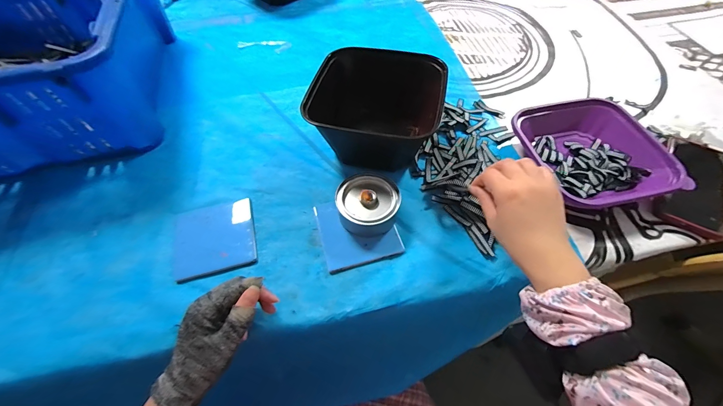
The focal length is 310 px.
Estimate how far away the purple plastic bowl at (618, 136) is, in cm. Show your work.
Edge pixels: (512, 118), (695, 186)
Actual span: about 29.4 cm
Span in the image = sqrt((695 - 512)^2 + (186 - 118)^2) = 195 px
Depth = focal length * actual span / span in the image = 310 * 29.4 / 195 = 46.7 cm
